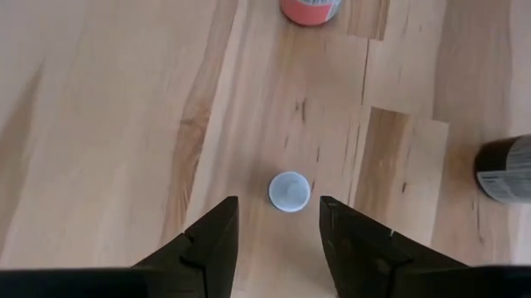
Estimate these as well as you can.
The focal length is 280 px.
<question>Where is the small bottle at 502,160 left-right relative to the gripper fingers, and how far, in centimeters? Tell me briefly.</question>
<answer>Best guess: 11.0cm to the right.</answer>
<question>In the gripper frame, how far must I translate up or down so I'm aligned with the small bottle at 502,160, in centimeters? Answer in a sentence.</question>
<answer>You need 0.6cm up.</answer>
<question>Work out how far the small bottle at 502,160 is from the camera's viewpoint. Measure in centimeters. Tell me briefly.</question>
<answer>13.7cm.</answer>
